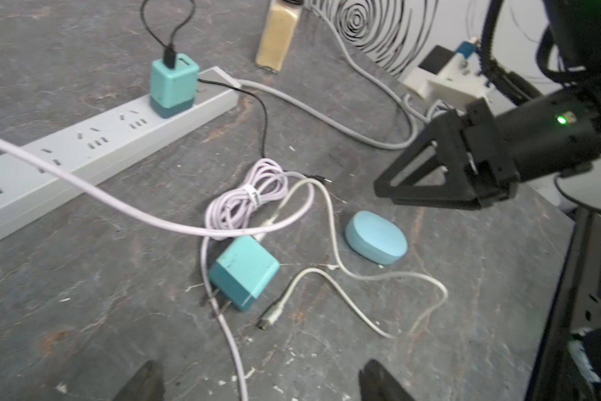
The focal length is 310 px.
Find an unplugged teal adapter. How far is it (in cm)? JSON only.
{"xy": [245, 268], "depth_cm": 23.8}
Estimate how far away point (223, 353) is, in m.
0.228
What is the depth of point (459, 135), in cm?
24.3
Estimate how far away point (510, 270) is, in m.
0.367
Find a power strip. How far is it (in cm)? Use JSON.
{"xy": [3, 193], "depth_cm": 22.0}
